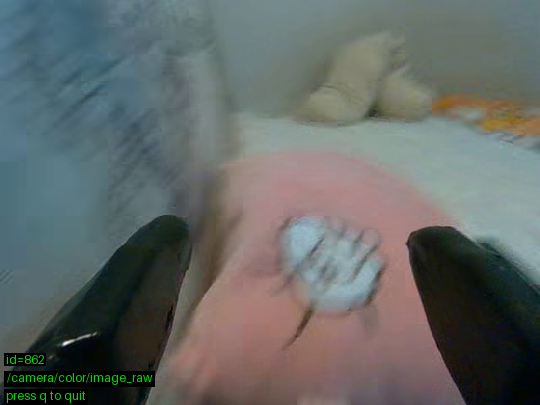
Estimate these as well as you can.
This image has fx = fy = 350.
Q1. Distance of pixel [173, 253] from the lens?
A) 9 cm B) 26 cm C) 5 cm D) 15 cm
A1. A

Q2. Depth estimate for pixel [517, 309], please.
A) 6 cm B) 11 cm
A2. A

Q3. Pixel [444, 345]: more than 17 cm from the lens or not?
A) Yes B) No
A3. B

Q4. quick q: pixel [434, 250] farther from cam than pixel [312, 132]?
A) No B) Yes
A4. A

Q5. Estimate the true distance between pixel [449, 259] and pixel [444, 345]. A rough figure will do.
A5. 2 cm.

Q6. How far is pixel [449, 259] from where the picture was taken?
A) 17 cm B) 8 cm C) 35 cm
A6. B

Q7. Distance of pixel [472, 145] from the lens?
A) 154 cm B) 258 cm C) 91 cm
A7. C

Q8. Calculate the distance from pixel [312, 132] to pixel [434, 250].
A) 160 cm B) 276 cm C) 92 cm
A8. C

